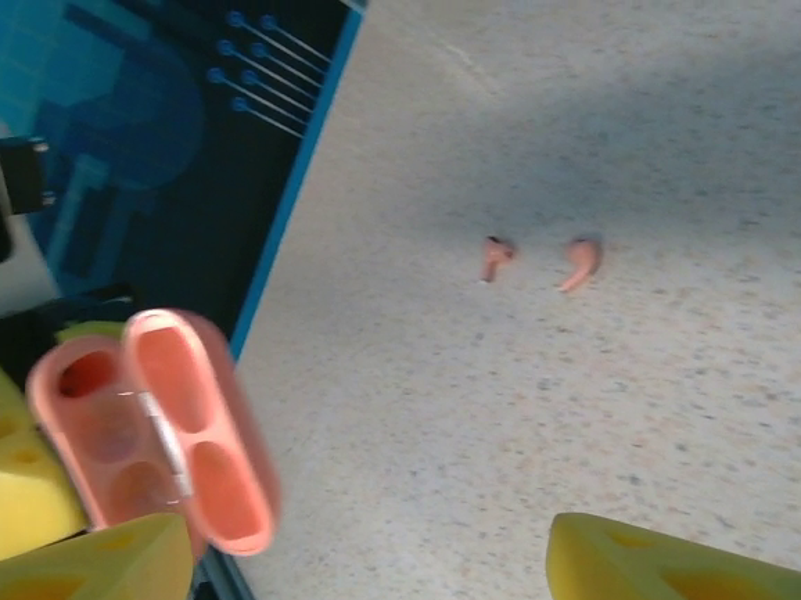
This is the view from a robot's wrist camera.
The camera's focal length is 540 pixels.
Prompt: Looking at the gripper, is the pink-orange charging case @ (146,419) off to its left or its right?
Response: left

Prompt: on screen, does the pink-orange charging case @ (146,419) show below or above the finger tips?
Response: above

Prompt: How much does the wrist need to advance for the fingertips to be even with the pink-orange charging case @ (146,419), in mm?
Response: 42 millimetres

